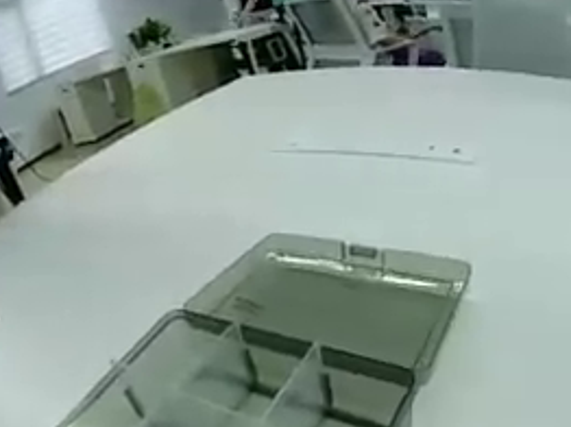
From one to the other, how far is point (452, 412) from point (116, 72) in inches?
192.85

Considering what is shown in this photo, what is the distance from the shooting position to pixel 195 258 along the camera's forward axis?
1.434 feet

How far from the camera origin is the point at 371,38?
2.321m

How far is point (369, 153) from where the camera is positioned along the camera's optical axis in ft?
1.960

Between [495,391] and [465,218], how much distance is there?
0.674 ft

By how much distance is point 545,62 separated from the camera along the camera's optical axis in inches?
39.47

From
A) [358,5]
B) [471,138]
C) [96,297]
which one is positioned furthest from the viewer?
[358,5]

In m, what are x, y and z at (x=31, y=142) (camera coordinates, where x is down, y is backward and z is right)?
(-0.907, -4.396, -2.664)

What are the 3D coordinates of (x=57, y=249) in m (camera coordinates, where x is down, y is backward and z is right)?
(0.034, -0.539, -0.290)

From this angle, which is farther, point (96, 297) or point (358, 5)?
point (358, 5)

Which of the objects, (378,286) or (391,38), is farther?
(391,38)

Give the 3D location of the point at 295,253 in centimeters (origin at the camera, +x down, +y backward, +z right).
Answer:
(3.2, -36.7, 0.8)

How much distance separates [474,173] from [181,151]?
485 millimetres

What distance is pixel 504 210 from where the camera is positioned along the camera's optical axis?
0.415 metres

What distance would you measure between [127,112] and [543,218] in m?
4.820

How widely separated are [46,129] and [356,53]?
361.3 centimetres

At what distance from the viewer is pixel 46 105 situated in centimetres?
446.4

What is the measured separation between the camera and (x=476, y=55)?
1077 mm

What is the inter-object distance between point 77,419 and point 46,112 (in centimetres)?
506.9

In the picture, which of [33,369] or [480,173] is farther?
[480,173]

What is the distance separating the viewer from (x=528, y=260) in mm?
340

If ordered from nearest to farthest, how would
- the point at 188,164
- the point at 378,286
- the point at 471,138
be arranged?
the point at 378,286
the point at 471,138
the point at 188,164

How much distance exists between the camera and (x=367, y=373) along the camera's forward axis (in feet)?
0.716
